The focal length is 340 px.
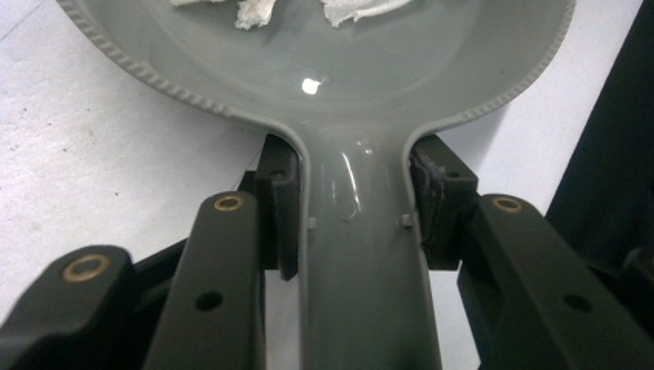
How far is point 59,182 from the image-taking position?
10.7cm

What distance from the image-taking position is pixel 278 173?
81 mm

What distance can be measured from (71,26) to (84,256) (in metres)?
0.101

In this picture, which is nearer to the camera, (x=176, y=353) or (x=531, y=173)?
(x=176, y=353)

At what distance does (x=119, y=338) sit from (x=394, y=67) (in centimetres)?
11.4

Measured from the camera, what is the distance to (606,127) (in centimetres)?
14.2

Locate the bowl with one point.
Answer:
(363, 232)

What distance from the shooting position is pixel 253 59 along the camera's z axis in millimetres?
116

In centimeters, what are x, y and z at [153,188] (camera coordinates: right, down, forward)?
(-5.8, 0.1, 11.1)

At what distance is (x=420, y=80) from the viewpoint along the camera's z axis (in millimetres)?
123

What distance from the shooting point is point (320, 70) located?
120mm

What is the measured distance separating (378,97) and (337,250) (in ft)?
0.199

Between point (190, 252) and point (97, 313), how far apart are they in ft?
0.054

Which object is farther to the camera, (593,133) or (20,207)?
(593,133)

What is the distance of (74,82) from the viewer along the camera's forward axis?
0.114m

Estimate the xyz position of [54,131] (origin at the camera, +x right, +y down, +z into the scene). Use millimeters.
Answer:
(-90, -18, 110)

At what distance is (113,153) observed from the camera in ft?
0.365

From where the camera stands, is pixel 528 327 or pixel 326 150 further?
pixel 326 150
